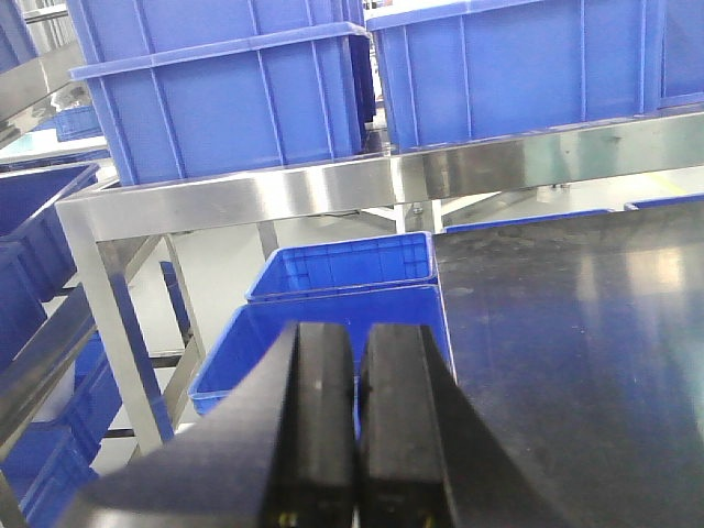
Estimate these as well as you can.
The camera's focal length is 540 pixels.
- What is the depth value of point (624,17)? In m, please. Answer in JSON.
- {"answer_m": 0.618}
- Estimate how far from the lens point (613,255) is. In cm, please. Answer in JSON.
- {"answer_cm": 52.2}
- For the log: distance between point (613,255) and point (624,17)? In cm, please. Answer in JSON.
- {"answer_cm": 29.0}
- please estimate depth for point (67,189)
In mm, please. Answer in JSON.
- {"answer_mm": 1157}
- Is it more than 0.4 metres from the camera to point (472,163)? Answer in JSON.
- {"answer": true}
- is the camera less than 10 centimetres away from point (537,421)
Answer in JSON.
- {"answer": false}
